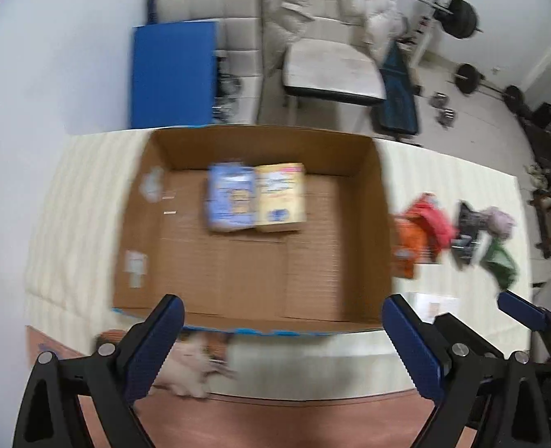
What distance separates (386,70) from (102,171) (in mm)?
1599

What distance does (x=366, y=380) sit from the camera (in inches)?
12.98

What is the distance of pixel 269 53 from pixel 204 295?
1.16m

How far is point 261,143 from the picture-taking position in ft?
1.14

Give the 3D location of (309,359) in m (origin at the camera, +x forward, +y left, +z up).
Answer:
(0.340, -0.050, -0.205)

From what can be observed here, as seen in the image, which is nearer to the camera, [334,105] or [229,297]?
[229,297]

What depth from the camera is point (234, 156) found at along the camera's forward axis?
37.3 centimetres

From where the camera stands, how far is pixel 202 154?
37.1 cm

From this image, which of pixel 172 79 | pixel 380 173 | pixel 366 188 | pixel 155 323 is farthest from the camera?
pixel 172 79

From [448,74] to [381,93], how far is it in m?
1.54

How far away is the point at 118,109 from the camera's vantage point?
63.3cm

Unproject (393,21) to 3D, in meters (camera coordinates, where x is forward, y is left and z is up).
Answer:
(0.776, -0.533, 0.927)

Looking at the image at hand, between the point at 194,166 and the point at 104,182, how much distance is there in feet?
0.66

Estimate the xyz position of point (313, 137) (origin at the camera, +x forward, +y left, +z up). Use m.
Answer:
(0.329, -0.052, 0.119)

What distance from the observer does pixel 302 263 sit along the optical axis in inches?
14.66

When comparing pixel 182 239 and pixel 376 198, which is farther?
pixel 182 239

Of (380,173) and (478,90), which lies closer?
(380,173)

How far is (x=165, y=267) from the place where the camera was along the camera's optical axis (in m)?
0.36

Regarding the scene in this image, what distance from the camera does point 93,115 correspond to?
52.2 centimetres

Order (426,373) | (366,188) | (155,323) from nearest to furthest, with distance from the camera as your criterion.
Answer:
(426,373) → (155,323) → (366,188)

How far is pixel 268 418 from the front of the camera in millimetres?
309

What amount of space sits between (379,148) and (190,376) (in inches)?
17.38

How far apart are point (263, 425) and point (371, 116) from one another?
152.8 cm
